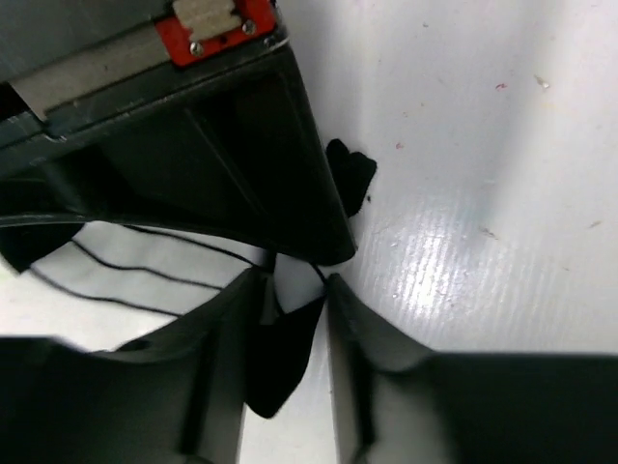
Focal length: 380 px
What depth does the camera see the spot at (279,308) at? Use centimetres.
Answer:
16.3 centimetres
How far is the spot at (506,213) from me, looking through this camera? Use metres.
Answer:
0.148 metres
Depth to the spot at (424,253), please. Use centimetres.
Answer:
15.3 centimetres
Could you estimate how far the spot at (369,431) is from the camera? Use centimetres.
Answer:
6.1 centimetres
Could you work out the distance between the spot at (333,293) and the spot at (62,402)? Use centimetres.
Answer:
9.0 centimetres
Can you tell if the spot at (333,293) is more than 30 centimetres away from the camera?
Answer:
No
